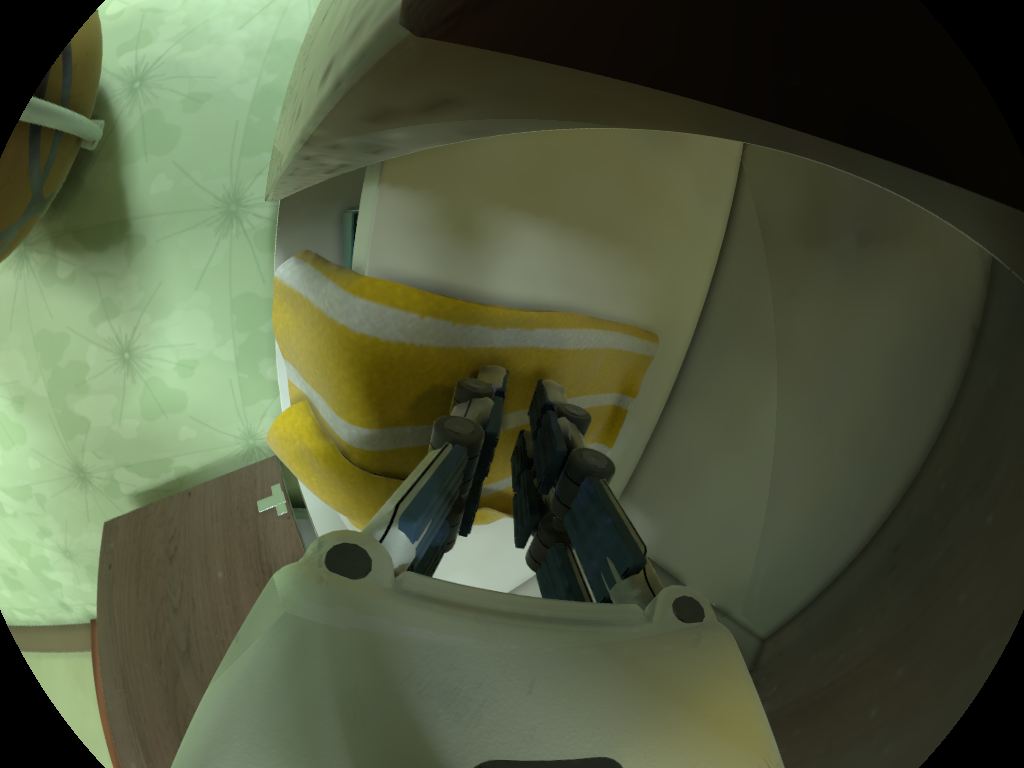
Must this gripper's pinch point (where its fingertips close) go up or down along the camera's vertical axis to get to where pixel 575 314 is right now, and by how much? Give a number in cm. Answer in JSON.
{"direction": "up", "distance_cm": 6.0}

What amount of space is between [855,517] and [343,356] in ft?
1.597

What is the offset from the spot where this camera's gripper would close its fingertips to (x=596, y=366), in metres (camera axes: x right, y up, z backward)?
(0.057, 0.035, -0.072)

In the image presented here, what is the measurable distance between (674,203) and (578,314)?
129 mm

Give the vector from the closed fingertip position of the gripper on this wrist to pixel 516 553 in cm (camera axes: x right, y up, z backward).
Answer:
(0.5, -14.2, -15.3)

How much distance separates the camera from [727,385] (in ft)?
1.102

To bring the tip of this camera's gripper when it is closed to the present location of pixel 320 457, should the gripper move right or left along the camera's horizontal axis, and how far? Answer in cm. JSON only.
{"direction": "left", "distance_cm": 8.0}

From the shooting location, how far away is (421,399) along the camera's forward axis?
136 mm

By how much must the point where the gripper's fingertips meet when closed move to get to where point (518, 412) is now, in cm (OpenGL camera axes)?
(0.4, 0.7, -4.0)

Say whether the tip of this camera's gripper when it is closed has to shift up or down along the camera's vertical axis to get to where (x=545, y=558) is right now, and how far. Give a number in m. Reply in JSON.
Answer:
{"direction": "down", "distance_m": 0.035}

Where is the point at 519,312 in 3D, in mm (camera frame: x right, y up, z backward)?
(3, 30, -140)

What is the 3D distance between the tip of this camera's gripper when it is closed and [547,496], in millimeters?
35

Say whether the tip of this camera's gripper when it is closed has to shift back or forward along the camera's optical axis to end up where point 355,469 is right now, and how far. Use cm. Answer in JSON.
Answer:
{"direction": "back", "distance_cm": 1.9}

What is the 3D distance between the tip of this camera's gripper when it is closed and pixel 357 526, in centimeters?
9.2

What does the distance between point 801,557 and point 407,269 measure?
49.1cm

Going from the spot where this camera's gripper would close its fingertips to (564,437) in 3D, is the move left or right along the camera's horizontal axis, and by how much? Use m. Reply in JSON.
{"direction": "right", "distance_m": 0.019}

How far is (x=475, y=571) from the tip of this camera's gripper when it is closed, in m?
0.182

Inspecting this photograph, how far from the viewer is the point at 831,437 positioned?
0.244 meters

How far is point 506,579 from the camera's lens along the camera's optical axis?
0.323 meters

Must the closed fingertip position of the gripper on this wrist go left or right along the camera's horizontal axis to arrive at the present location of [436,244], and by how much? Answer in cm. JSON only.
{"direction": "left", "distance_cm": 2.6}
